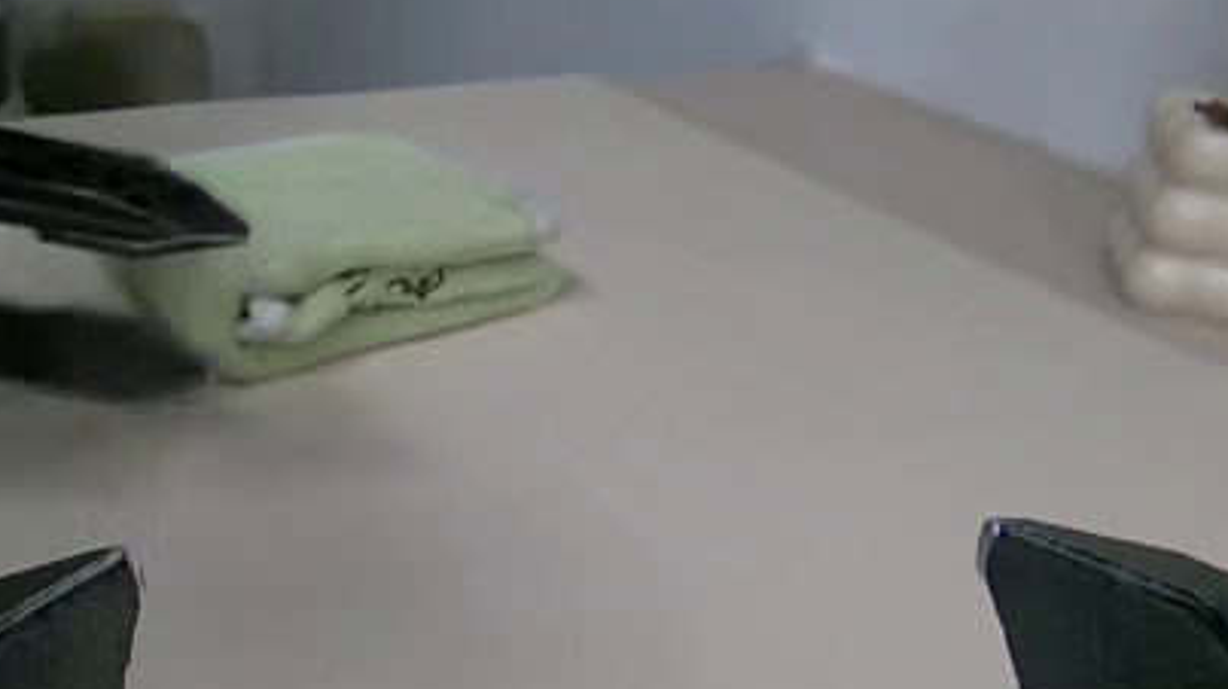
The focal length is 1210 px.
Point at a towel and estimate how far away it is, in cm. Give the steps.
Pixel: (385, 245)
Edges: (125, 285), (539, 210)
Span in pixels = sqrt((539 - 125)**2 + (285 - 210)**2) = 421 px
Real span ~ 16.4 cm
Depth = focal length * real span / span in pixels = 1210 * 16.4 / 421 = 47.1 cm
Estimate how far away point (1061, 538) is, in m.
0.093
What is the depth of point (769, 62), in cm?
87.5
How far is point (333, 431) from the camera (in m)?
0.399
